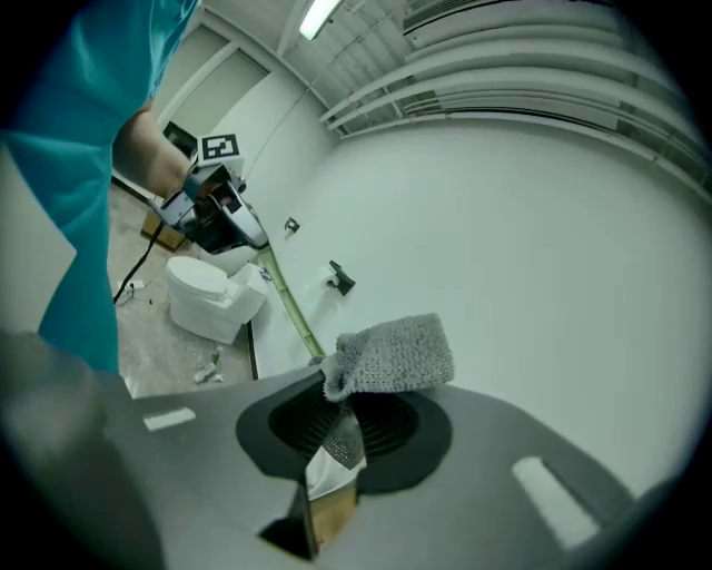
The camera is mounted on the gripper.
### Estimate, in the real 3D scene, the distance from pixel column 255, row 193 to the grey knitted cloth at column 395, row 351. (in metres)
2.90

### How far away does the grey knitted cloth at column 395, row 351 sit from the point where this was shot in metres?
0.07

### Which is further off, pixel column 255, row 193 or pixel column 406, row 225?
pixel column 255, row 193

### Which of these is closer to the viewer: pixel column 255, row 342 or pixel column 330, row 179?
pixel column 255, row 342

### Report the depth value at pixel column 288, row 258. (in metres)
1.50

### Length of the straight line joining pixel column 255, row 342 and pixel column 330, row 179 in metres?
1.82

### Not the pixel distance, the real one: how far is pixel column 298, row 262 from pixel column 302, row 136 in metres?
2.19

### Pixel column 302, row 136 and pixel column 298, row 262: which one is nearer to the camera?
pixel column 298, row 262

